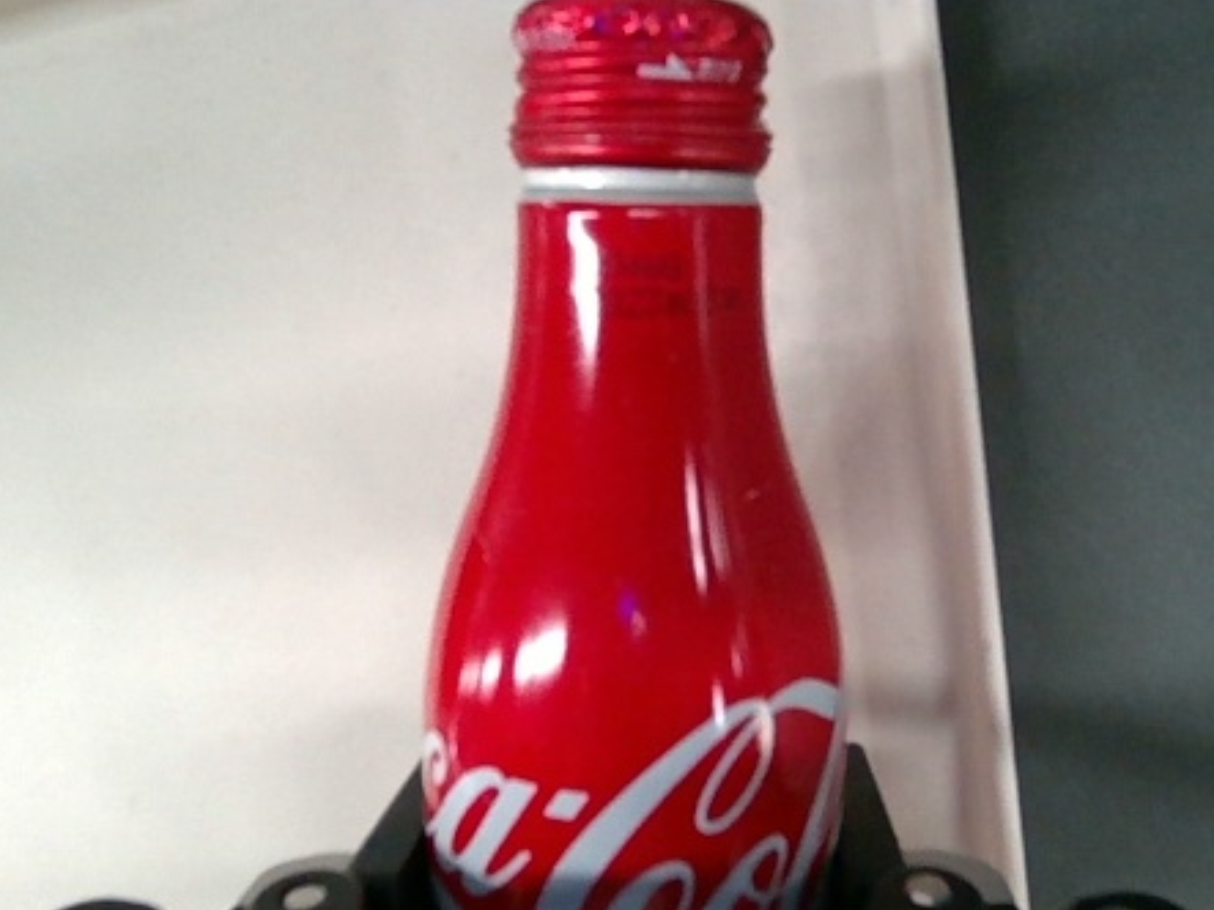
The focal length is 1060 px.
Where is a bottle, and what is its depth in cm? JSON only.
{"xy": [634, 705], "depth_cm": 10.4}
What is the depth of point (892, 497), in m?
0.19
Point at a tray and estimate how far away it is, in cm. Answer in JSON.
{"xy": [165, 185], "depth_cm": 21.2}
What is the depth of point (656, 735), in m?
0.10
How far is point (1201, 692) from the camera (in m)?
0.18
